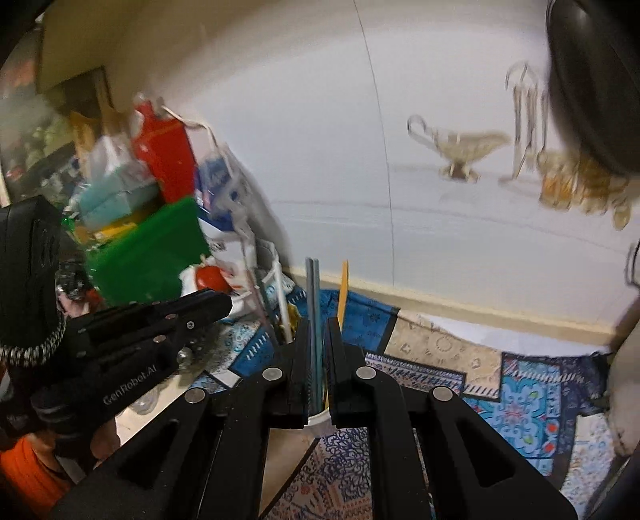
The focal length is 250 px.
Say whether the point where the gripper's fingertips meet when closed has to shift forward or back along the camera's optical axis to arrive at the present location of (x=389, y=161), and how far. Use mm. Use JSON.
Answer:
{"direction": "forward", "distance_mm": 172}

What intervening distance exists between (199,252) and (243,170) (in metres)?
0.217

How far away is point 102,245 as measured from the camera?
15.98 inches

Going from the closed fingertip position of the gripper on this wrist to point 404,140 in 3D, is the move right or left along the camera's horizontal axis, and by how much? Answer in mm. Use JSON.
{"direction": "right", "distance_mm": 117}

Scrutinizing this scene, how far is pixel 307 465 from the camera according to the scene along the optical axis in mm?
250

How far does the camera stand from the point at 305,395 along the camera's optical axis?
0.239 ft

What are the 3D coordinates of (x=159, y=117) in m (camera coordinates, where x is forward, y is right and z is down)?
(0.419, -0.359, -0.343)

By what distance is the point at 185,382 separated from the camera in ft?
1.284

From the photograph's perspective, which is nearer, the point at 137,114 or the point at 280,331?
the point at 280,331

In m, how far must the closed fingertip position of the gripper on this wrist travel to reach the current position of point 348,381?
0.054

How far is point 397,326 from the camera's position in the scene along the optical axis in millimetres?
413

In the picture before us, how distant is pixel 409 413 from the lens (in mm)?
63

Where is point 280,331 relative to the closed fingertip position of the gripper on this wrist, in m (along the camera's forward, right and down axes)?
(0.159, -0.040, 0.045)

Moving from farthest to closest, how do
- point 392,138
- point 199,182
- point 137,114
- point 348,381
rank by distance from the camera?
point 137,114
point 199,182
point 392,138
point 348,381

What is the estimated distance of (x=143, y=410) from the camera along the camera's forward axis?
32.9 cm

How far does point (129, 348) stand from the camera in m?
0.090

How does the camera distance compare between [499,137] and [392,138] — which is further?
[392,138]

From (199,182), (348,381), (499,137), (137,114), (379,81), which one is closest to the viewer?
(348,381)

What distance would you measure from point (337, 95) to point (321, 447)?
0.477m

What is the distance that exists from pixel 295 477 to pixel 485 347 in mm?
355

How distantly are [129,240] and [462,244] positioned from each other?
0.580 metres

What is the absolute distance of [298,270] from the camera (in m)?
0.537

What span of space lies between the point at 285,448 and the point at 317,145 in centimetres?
44.4

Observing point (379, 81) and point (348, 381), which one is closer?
point (348, 381)

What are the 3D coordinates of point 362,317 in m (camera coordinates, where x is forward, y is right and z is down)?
(0.447, 0.093, 0.099)

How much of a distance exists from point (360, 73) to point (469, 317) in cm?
40.8

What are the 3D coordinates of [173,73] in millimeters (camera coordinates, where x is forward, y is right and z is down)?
(356, -309, -421)
